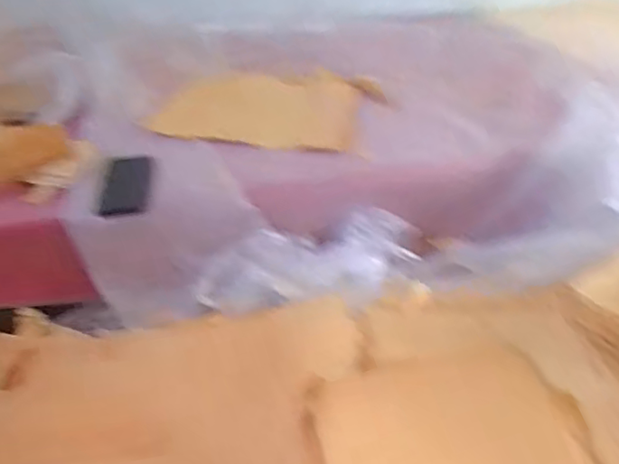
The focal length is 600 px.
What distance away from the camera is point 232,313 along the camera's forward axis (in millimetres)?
912

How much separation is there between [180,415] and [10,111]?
2.410ft

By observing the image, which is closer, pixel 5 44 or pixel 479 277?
pixel 479 277

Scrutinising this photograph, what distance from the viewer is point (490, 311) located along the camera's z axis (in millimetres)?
849

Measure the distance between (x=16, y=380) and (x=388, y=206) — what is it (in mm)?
671

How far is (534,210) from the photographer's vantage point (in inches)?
41.63

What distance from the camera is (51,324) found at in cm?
98.5

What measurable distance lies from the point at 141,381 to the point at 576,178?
0.769 meters

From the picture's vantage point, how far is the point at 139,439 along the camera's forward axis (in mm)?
802

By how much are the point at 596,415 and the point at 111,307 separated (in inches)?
28.87

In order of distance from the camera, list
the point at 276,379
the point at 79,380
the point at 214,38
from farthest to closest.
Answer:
the point at 214,38
the point at 79,380
the point at 276,379

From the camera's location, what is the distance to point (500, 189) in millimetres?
1073

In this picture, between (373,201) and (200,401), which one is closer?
(200,401)

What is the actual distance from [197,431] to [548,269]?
22.25 inches

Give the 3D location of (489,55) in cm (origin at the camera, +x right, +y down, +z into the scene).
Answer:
(38.6, -38.0, 129.7)

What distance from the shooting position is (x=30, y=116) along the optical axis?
1201 millimetres

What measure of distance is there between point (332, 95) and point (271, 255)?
483 mm

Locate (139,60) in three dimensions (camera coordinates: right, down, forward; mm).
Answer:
(-387, -390, 1374)

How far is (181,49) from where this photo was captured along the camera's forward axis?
4.251 feet

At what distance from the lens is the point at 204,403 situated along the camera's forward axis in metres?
0.810

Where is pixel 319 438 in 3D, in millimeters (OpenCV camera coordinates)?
(12, 258, 754)

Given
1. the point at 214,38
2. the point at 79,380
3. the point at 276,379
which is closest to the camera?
the point at 276,379

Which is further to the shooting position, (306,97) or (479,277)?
(306,97)
